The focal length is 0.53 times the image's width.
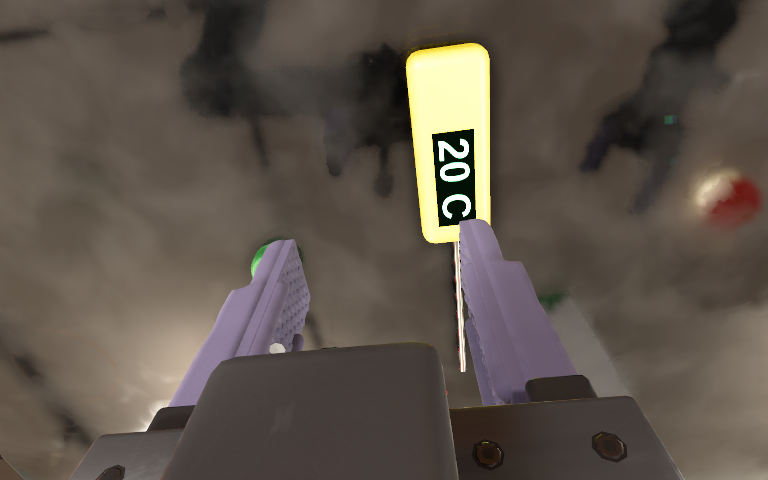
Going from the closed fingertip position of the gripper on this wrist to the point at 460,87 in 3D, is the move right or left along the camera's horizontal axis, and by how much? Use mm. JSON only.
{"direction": "right", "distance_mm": 33}

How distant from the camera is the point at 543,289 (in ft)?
0.804

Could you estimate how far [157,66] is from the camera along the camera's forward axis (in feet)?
0.608

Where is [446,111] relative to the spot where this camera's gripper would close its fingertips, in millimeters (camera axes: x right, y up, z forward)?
(28, 62, 16)

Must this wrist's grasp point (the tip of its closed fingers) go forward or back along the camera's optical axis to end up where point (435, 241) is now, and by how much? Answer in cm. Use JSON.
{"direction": "forward", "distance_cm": 4.9}

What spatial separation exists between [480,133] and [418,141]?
27mm

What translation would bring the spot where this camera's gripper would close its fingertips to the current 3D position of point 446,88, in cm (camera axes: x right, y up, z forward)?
(2.7, 7.0, 1.1)

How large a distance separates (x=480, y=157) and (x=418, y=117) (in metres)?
0.033

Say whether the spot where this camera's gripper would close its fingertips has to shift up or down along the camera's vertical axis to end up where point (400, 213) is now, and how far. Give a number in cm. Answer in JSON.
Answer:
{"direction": "up", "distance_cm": 2.2}

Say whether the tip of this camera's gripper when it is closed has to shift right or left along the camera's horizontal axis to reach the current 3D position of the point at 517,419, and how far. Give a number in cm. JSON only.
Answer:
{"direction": "right", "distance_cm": 2.3}

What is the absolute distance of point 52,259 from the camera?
0.239 meters

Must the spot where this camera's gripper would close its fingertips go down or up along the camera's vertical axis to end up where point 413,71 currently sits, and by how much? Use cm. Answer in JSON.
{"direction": "up", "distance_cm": 7.6}

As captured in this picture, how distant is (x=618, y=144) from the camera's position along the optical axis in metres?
0.200

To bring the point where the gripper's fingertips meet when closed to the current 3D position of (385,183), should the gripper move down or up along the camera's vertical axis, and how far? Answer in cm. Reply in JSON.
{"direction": "up", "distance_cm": 3.7}

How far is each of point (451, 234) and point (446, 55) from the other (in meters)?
0.081

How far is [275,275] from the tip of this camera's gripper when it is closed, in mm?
42

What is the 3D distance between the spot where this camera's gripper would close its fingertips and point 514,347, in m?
0.074

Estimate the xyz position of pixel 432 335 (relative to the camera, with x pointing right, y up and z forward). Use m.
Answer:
(0.031, -0.061, 0.265)

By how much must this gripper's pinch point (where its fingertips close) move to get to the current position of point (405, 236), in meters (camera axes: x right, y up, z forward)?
(0.013, 0.010, 0.070)

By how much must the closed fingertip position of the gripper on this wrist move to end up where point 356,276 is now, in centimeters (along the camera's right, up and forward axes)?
(-1.5, -1.3, 8.4)
